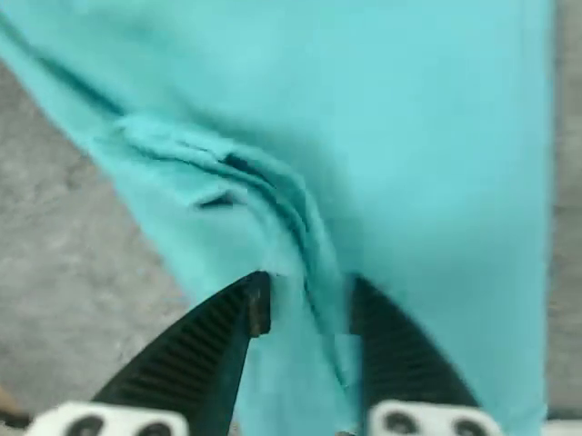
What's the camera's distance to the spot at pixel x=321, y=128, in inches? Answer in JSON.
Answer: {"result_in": 5.2}
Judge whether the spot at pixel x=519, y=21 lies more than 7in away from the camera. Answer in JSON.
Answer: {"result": false}
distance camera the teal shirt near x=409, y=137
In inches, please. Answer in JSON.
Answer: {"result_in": 5.1}
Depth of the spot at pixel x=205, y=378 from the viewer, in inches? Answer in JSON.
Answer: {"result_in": 3.4}
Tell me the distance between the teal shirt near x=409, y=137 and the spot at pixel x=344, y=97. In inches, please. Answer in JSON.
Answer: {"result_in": 0.9}
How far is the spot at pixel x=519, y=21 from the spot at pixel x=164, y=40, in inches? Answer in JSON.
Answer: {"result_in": 4.1}
